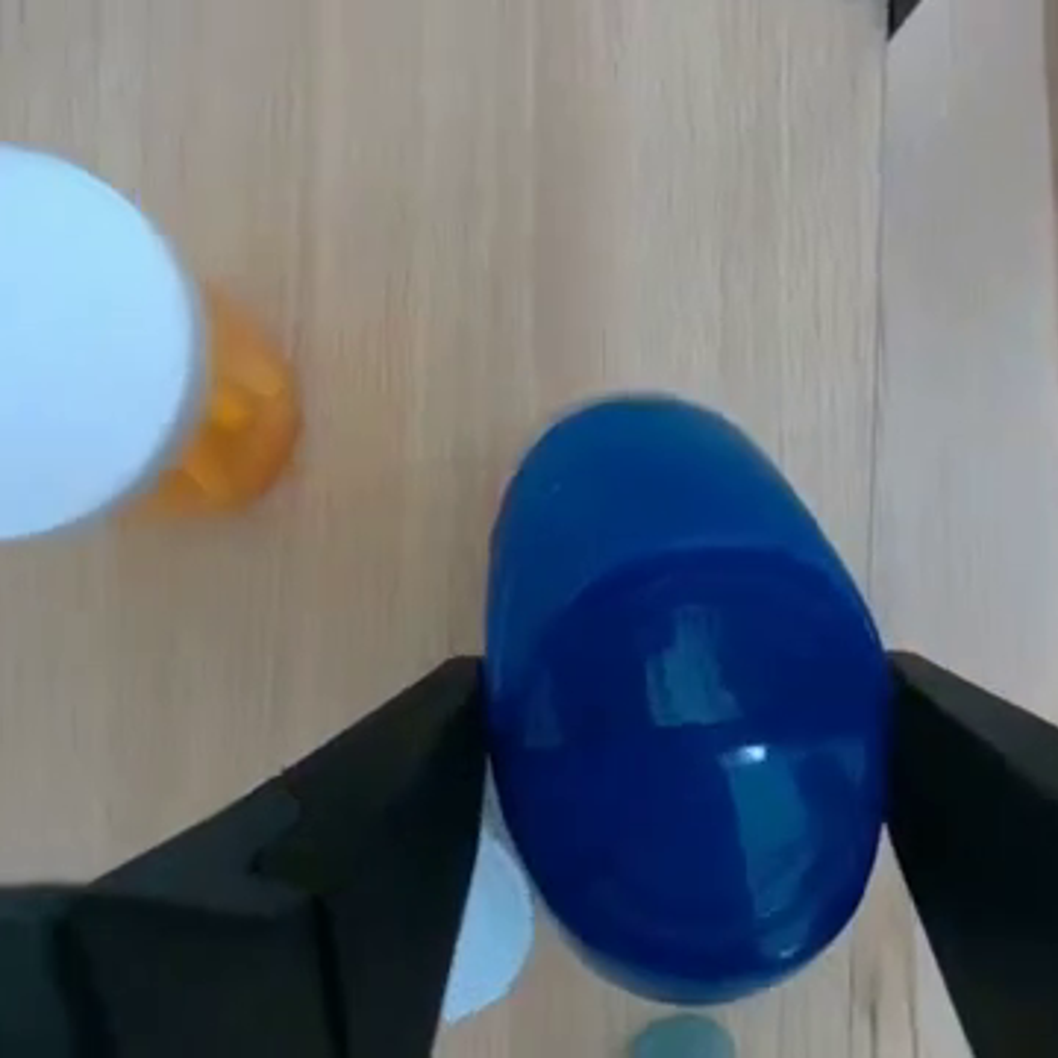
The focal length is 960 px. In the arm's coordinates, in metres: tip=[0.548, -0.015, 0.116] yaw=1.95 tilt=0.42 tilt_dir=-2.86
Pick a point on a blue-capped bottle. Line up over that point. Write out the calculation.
Blue-capped bottle: pixel (686, 721)
Where the gripper would land: (684, 696)
Error right in the image ≈ -0.003 m
Error up in the image ≈ 0.000 m
Image right, in the arm's axes = (cos(yaw), sin(yaw)) = (cos(1.95), sin(1.95)) = (-0.370, 0.929)
Image up, in the arm's axes = (-sin(yaw), cos(yaw)) = (-0.929, -0.370)
Move = error right · image right + error up · image up = -0.003 · (-0.370, 0.929) + 0.000 · (-0.929, -0.370) = (0.001, -0.003) m
Target = tip + move = (0.548, -0.015) + (0.001, -0.003) = (0.549, -0.018) m
Distance to move = √(0.001² + (-0.003)²) = 0.003 m
Lined up before moving (within 0.02 m)? 0.003 < 0.02, so yes
